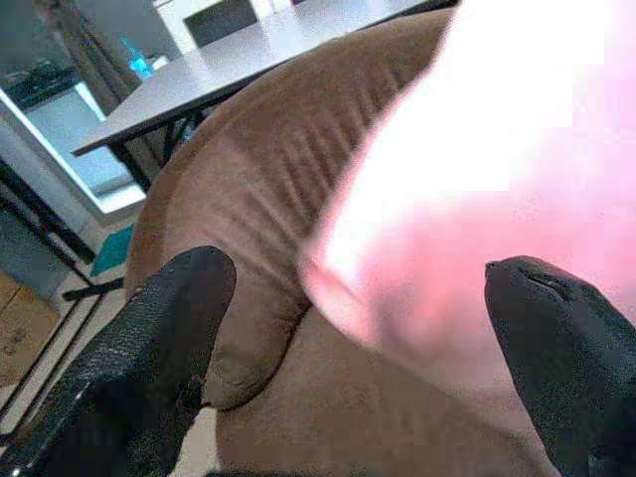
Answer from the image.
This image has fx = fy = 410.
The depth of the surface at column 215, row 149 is 26 in.
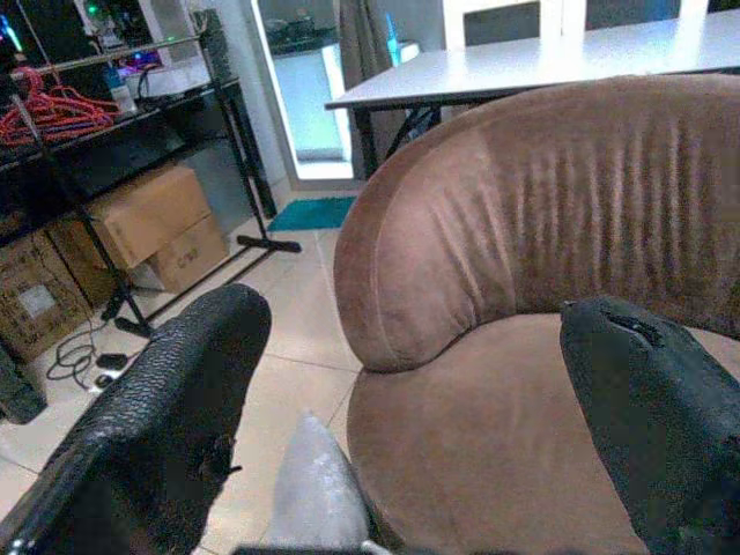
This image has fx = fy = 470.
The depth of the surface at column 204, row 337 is 3 in.
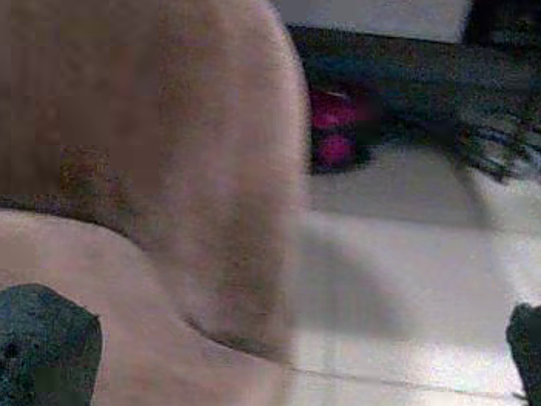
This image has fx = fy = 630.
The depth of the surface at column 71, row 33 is 30 in.
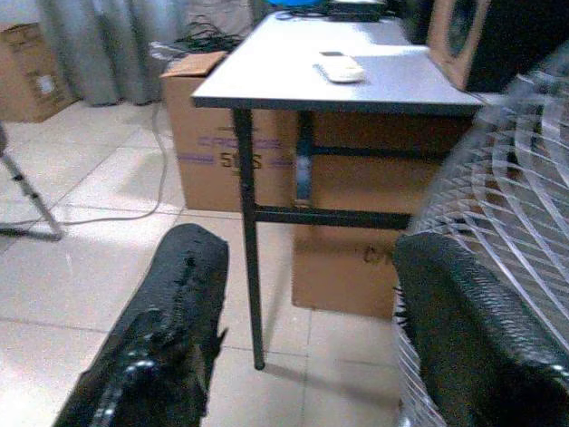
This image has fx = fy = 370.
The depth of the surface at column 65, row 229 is 53 in.
